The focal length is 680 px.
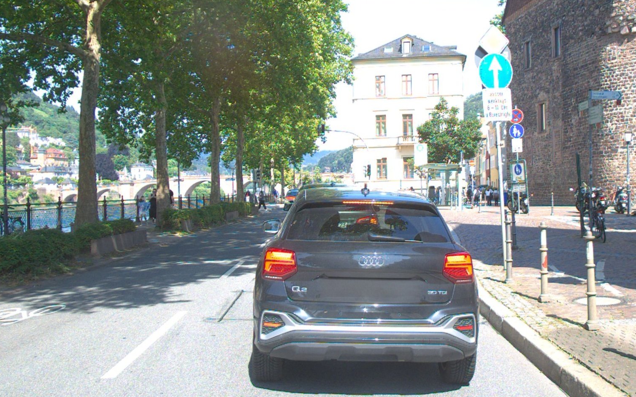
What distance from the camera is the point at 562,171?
4497 centimetres

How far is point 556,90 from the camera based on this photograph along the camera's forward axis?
45.7 metres

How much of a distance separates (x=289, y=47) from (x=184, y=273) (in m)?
21.3

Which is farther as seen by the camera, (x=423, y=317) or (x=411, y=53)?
(x=411, y=53)

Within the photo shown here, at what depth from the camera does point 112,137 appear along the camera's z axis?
38538mm

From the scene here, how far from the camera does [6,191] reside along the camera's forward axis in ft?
65.7

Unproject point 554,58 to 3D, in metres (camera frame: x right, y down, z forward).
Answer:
(16.10, -9.06, 45.60)

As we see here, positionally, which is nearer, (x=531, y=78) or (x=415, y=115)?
(x=531, y=78)

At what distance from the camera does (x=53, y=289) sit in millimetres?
11623

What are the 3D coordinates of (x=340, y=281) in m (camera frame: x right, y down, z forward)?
(0.16, 0.57, 4.95)

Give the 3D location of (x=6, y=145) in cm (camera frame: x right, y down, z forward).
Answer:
(-906, -147, 2023)

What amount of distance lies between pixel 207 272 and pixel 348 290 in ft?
26.0

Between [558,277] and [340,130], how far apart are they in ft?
150

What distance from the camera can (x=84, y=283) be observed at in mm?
12336

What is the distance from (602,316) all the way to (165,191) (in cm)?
2250

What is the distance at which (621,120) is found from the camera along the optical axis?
3878 cm

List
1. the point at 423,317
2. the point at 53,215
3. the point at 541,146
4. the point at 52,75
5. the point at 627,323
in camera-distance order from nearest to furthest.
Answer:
the point at 423,317, the point at 627,323, the point at 53,215, the point at 52,75, the point at 541,146

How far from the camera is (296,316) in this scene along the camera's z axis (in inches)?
194

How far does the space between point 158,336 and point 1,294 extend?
205 inches

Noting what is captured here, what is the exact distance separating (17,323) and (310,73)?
26.7m

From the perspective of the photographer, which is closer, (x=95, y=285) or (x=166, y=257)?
(x=95, y=285)

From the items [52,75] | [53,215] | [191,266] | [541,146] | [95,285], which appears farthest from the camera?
[541,146]

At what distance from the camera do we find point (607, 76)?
3943 cm
